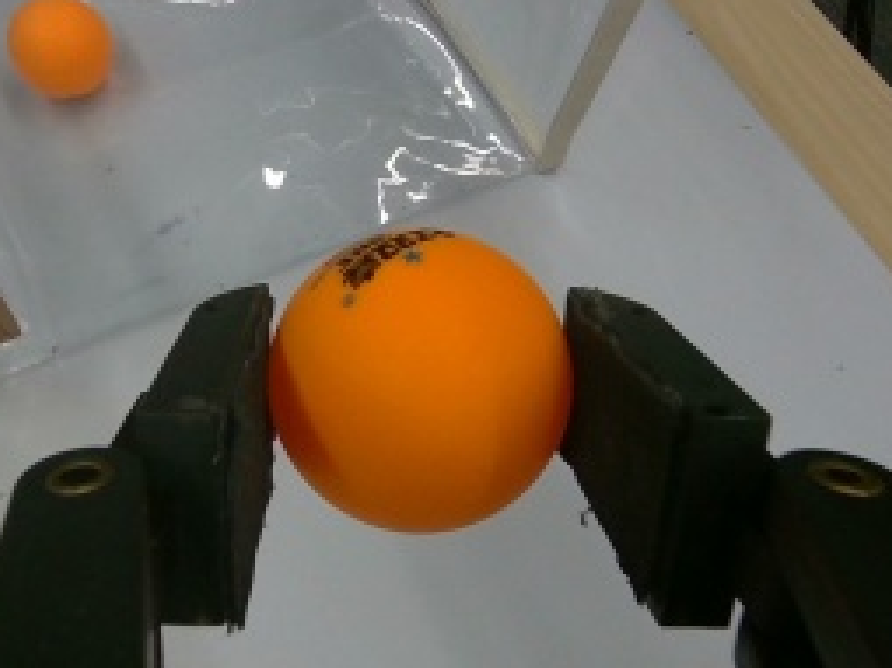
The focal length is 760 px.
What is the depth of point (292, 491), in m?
0.260
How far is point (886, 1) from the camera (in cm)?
126.8
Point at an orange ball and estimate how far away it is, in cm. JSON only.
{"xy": [61, 40], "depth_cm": 28.8}
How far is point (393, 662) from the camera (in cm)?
24.0
